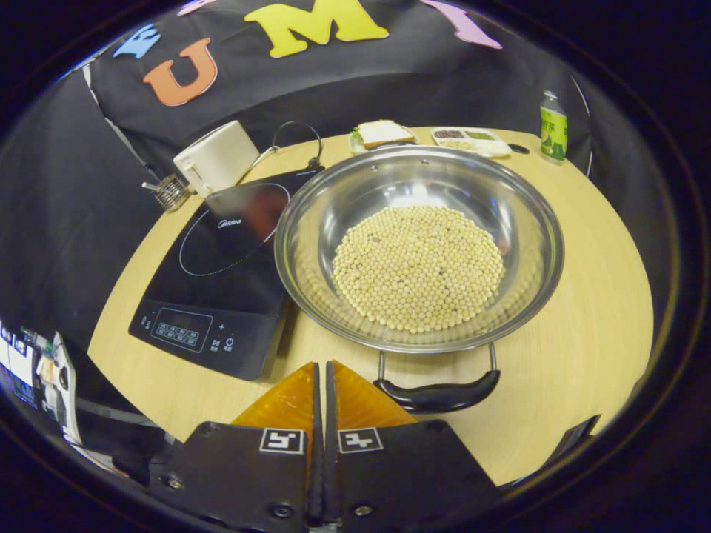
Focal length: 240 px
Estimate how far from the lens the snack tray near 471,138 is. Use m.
The camera sees the snack tray near 471,138 at a depth of 0.41 m.
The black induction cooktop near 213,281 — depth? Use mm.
Seen from the camera, the black induction cooktop near 213,281 lies at a depth of 253 mm.
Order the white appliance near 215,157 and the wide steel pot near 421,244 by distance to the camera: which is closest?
From the camera's viewpoint, the closer of the white appliance near 215,157 and the wide steel pot near 421,244 is the wide steel pot.
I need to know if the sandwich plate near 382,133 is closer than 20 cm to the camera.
no
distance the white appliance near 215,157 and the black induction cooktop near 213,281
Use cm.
The straight-line distance between the white appliance near 215,157 and the black induction cooktop near 213,281 is 38 cm.
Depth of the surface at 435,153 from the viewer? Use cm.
Measured from the camera, the surface at 435,153 is 27 cm away.
